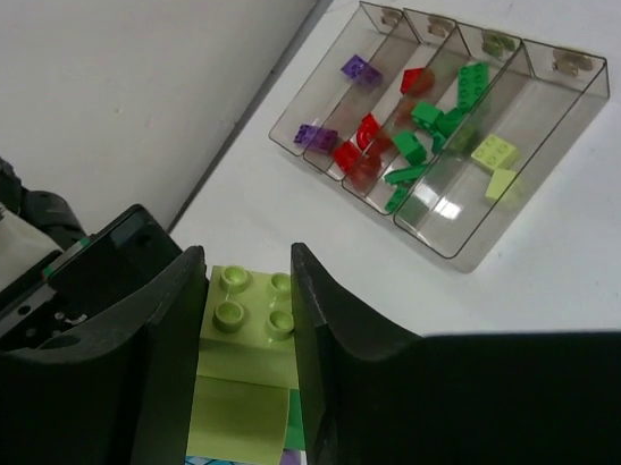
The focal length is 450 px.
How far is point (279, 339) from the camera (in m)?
0.126
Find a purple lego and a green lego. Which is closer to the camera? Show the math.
Purple lego: at (316, 138), depth: about 58.1 cm
Green lego: at (245, 337), depth: about 12.7 cm
Depths: 12.7 < 58.1
Closer to the camera: green lego
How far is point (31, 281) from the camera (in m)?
0.221
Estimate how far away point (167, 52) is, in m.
0.722
